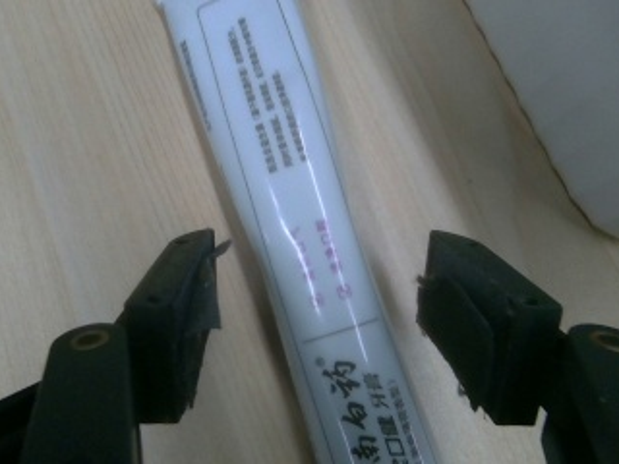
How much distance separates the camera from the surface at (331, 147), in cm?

Roughly 11.2 centimeters.

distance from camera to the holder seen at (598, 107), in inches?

4.5 inches.

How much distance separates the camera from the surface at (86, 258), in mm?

Its depth is about 124 millimeters.

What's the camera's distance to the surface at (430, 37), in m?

That's 0.148 meters.

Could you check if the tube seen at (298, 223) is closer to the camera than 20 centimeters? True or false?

True

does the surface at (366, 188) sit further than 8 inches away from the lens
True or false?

False

